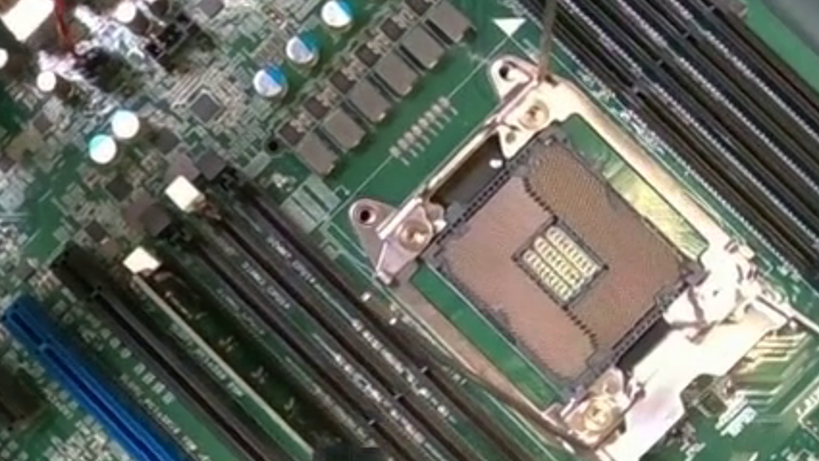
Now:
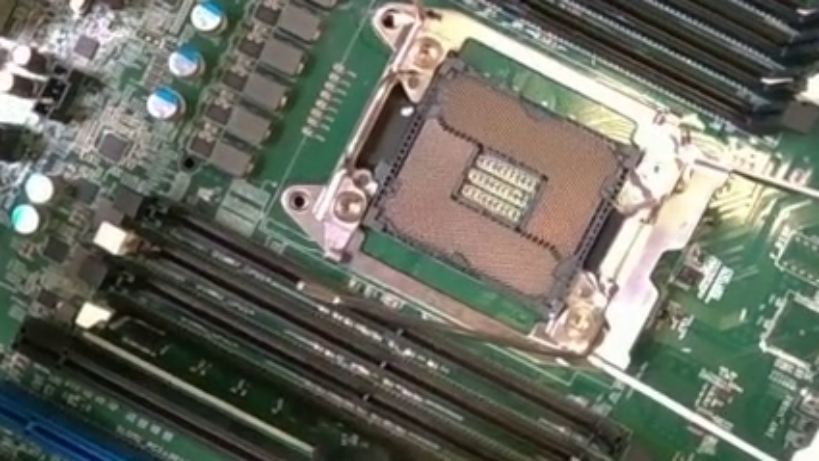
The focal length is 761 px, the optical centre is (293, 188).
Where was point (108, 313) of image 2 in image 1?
[156, 264]
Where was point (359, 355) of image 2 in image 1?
[377, 379]
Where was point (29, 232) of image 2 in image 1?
[101, 163]
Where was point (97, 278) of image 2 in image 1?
[156, 227]
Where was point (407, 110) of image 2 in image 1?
[496, 163]
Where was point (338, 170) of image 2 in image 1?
[413, 198]
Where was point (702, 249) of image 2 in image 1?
[733, 383]
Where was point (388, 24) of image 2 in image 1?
[503, 75]
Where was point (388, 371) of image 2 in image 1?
[399, 403]
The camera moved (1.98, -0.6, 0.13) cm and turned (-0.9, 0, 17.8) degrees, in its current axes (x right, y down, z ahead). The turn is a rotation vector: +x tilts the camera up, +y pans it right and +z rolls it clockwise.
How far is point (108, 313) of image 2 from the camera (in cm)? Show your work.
Same point in image 1: (156, 264)
Lens distortion: small
With the camera's turn undone = (156, 264) rotated by (0.9, 0, -17.8) degrees = (184, 290)
Disparity in x = 184 - 108 = 76 px
Pixels from centre = 184 - 293 = -109 px
Depth = (focal length * move right - pixels from centre * move ahead) / disparity = (761 * 1.98 - (-109) * 0.13) / 76 = (1506.78 - (-14.17)) / 76 = 1520.95 / 76 = 20.0 cm
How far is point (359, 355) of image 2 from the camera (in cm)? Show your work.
Same point in image 1: (377, 379)
Lens distortion: small
With the camera's turn undone = (377, 379) rotated by (0.9, 0, -17.8) degrees = (429, 332)
Disparity in x = 429 - 359 = 70 px
Pixels from centre = 429 - 293 = 136 px
Depth = (focal length * move right - pixels from centre * move ahead) / disparity = (761 * 1.98 - 136 * 0.13) / 70 = (1506.78 - 17.68) / 70 = 1489.1 / 70 = 21.3 cm
